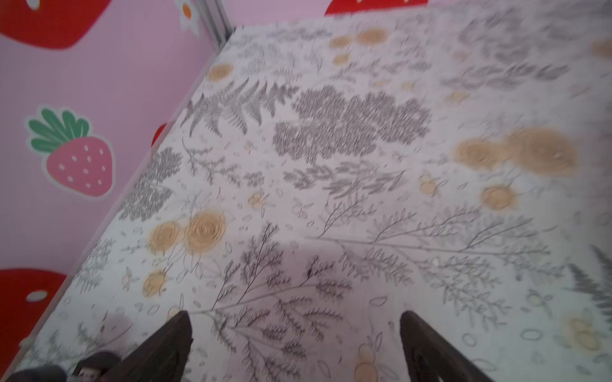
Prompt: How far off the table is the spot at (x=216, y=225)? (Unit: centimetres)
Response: 0.0 centimetres

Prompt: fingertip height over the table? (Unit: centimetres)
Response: 5.6 centimetres

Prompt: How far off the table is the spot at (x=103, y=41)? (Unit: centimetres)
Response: 7.1 centimetres

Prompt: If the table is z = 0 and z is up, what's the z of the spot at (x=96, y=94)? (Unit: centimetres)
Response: 4.3 centimetres

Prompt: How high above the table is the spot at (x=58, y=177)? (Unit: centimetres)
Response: 2.0 centimetres

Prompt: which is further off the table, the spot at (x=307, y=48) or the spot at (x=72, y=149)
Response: the spot at (x=72, y=149)

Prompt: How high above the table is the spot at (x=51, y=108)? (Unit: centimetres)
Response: 6.1 centimetres

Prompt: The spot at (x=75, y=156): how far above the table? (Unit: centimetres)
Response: 2.0 centimetres

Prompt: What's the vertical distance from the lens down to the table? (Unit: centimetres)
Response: 16.0 centimetres

